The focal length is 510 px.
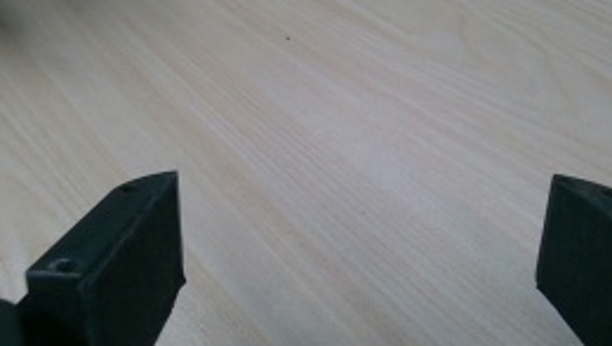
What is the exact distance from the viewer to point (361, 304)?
0.14 m

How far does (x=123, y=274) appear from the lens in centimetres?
7.2

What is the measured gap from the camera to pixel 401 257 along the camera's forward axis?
14.9 cm

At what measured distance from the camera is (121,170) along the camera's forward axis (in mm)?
181

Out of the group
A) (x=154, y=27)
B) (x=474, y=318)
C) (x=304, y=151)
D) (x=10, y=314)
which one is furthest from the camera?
(x=154, y=27)

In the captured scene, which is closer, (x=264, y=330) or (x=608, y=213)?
(x=608, y=213)

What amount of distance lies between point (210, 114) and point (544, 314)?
0.428ft

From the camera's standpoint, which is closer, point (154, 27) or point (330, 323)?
point (330, 323)

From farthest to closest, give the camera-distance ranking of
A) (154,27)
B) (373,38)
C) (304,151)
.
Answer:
(154,27) > (373,38) > (304,151)

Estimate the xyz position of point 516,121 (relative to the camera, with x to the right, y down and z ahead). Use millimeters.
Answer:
(73, -18, 176)

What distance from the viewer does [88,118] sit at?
0.20 metres

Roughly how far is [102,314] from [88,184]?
0.12 m

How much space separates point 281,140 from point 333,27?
0.07m

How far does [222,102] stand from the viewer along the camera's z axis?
19.8 centimetres

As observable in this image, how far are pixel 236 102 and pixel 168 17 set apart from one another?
71 millimetres

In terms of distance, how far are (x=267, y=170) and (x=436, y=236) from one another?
0.06m

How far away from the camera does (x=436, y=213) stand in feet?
0.52

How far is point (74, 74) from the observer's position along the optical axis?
0.22 m

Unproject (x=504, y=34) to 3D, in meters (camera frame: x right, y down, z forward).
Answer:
(0.081, -0.056, 0.205)

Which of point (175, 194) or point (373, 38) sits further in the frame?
point (373, 38)

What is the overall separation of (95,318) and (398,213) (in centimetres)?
10.9

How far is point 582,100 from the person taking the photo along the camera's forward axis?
0.587 feet

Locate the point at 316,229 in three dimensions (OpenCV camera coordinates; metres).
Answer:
(0.003, 0.017, 0.158)
